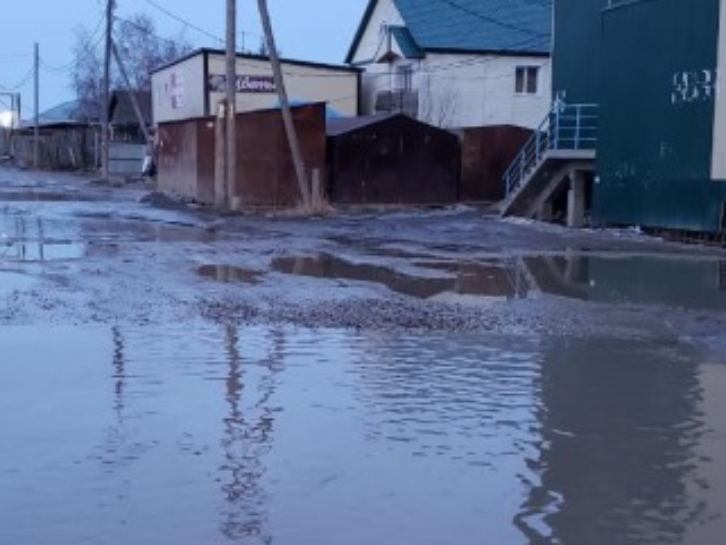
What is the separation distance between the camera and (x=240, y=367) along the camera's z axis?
10005mm

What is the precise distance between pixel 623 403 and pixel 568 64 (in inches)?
918

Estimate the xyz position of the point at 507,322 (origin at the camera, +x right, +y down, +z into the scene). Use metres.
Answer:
(1.56, 0.54, 13.02)

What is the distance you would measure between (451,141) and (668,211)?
14958 mm

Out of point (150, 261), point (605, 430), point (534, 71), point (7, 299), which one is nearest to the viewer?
point (605, 430)

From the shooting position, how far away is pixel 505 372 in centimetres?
1003

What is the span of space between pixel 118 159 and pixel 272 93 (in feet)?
85.1

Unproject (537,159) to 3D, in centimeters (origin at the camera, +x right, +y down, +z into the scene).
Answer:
(455, -293, 3189)

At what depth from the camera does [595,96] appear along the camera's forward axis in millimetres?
29569

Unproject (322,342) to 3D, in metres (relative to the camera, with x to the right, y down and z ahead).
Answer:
(-0.39, 0.67, 11.45)

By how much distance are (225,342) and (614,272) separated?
933cm

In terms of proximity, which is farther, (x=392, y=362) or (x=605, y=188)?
(x=605, y=188)

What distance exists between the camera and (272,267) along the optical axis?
18.7 m

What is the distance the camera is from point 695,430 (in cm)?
799

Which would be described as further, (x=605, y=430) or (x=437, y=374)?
(x=437, y=374)

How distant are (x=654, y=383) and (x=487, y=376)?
1.34m

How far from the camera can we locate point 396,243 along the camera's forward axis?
24423 mm

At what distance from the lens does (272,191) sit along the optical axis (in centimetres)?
3636

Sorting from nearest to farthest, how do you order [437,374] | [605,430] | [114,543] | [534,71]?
[114,543] < [605,430] < [437,374] < [534,71]

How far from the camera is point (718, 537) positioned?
5.71 metres

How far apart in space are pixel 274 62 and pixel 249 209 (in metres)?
4.54

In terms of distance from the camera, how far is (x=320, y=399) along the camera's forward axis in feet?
28.8

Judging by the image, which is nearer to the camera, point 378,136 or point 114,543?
point 114,543
